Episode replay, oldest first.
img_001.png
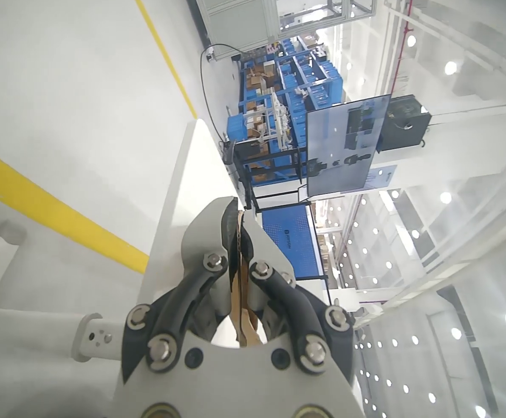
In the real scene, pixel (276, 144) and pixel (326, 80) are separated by 2.13 metres, point to point.
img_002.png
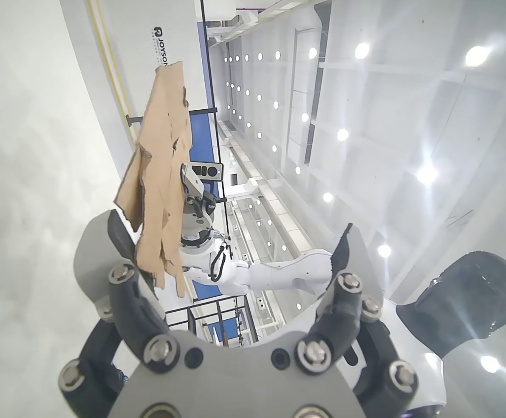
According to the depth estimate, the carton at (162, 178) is 0.15 metres from the camera.
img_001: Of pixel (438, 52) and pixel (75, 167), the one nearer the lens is pixel (75, 167).
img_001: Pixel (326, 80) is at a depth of 4.05 metres.
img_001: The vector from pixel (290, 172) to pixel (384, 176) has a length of 1.72 metres.
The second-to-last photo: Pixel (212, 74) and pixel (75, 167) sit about 2.59 metres from each other.
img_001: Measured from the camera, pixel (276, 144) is 3.08 metres away.
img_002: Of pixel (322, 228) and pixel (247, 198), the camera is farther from pixel (247, 198).
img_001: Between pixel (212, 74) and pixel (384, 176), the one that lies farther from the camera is pixel (384, 176).
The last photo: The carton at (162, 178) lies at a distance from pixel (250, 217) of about 6.97 metres.
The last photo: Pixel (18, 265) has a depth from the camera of 0.19 metres.
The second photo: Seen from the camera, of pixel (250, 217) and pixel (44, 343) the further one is pixel (250, 217).
